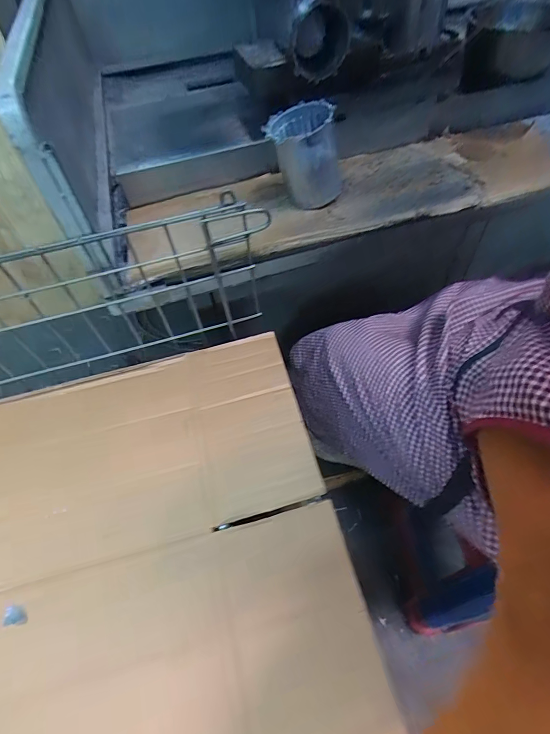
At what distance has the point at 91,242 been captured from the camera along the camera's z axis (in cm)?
45.1

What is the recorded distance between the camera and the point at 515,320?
0.46m

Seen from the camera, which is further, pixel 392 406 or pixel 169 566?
pixel 392 406

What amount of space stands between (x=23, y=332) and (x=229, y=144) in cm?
42.7

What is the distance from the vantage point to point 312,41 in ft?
1.99

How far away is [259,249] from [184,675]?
52.1cm

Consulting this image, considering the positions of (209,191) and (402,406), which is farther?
(209,191)

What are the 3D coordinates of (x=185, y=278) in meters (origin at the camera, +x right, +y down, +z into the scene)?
(-0.128, -0.128, 0.542)

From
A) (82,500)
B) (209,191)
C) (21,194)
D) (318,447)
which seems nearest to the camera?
(82,500)

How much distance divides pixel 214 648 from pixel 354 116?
0.75 meters

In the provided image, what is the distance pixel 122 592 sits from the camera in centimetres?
45.6

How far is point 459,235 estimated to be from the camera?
0.82 metres

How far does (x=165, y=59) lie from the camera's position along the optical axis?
1015 millimetres

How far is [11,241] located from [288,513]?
1.49 metres

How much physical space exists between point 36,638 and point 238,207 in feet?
1.85

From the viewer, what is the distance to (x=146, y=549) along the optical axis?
0.48m

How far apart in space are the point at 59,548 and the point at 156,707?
21.5 cm

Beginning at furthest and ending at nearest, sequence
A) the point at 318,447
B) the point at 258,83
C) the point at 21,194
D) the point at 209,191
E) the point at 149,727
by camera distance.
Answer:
1. the point at 21,194
2. the point at 318,447
3. the point at 209,191
4. the point at 258,83
5. the point at 149,727

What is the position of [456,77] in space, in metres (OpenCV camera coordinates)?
(0.292, -0.465, 0.605)

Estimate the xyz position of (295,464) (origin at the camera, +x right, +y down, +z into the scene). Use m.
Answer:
(0.028, 0.134, 0.521)

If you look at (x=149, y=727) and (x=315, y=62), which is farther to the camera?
(x=315, y=62)

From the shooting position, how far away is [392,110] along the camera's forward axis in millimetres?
603

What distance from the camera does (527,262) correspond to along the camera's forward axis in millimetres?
944
